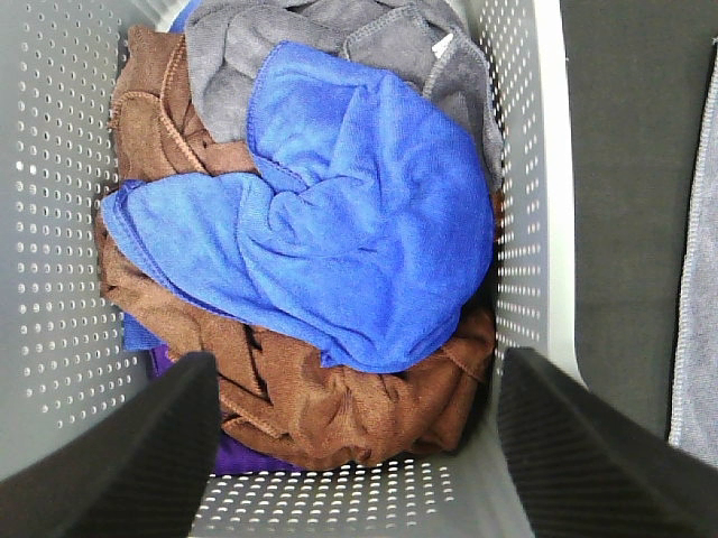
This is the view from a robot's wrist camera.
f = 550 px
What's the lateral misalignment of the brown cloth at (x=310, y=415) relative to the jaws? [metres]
My estimate is 0.025 metres to the left.
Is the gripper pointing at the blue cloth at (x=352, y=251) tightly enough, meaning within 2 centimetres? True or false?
false
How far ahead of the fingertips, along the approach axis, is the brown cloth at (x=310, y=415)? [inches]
6.6 inches or so.
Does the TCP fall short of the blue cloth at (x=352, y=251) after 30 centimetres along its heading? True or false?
false
